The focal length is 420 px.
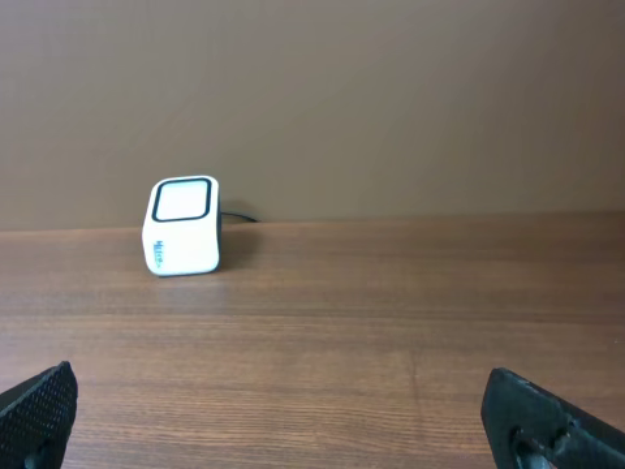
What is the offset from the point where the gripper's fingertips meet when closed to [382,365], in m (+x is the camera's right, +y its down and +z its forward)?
(0.066, 0.077, 0.269)

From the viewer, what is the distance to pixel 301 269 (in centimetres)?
51.3

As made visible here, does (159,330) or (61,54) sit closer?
(159,330)

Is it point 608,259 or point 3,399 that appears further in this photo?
point 608,259

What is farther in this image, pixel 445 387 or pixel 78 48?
pixel 78 48

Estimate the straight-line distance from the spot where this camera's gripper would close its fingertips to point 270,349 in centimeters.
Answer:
29.9

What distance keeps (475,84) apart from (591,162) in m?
0.20

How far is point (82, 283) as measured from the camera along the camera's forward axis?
1.637 feet

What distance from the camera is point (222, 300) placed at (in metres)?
0.46

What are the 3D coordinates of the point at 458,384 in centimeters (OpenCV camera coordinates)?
(11.5, 11.8, 34.1)

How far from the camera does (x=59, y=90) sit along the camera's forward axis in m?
0.56

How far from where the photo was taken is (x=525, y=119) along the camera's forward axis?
57.0 cm

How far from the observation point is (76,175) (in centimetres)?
61.3

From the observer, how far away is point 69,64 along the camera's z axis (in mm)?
543

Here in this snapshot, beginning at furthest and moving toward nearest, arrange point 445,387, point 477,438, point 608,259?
point 608,259 > point 445,387 > point 477,438

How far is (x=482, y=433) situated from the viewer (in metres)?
0.30

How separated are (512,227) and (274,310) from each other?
355 millimetres

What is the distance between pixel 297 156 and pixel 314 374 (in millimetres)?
332

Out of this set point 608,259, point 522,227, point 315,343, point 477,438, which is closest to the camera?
point 477,438

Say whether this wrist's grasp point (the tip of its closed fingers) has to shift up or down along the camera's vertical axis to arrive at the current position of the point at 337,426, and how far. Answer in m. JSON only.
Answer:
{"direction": "down", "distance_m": 0.105}

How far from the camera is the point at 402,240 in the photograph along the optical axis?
57.1 cm

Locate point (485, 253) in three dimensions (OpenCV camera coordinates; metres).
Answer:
(0.209, 0.023, 0.530)

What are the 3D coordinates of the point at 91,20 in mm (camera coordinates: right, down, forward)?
(-285, -277, 520)

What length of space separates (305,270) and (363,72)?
0.26 m

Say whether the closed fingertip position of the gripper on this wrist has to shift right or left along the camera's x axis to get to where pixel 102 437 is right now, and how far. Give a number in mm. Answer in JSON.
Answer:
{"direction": "left", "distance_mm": 149}

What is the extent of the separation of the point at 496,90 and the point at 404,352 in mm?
371

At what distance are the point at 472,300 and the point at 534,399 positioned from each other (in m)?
0.39
